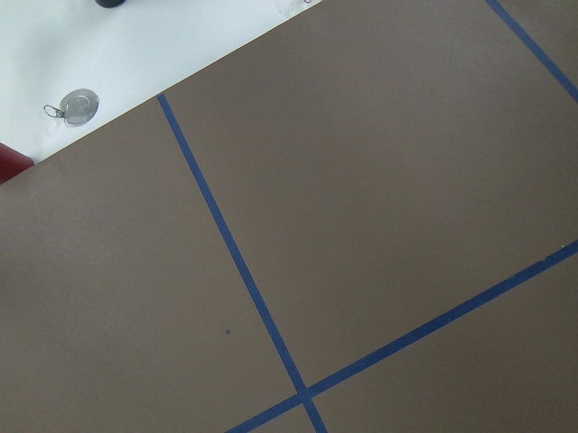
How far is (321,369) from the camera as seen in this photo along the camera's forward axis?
0.42 m

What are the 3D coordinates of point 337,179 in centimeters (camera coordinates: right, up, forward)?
(5.4, 4.3, 46.9)

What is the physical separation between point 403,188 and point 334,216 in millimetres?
80

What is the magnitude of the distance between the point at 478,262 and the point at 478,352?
0.09 m

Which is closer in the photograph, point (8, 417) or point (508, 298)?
point (508, 298)

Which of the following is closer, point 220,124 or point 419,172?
point 419,172

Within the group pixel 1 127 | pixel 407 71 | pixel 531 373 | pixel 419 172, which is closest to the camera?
pixel 531 373

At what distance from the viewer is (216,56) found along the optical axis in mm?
649

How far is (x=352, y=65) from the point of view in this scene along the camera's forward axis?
1.649 ft

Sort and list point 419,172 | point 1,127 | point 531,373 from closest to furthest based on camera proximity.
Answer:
point 531,373 < point 419,172 < point 1,127

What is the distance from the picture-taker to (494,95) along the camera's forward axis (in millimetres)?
462

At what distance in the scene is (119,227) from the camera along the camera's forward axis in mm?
501

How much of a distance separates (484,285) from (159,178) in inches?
14.99

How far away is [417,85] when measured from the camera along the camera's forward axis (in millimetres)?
481

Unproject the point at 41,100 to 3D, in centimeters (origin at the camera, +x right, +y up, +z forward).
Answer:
(-39.9, 19.1, 67.6)

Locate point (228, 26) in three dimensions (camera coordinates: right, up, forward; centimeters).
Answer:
(-9.4, 29.8, 65.0)

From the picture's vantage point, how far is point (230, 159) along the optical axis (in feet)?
1.64

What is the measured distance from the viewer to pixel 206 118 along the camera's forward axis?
519 mm

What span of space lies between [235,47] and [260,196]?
0.991ft

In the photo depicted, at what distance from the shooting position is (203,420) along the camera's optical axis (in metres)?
0.43

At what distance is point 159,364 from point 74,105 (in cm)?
44.3

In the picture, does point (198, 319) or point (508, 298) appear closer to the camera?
point (508, 298)

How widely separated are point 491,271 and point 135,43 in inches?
24.19
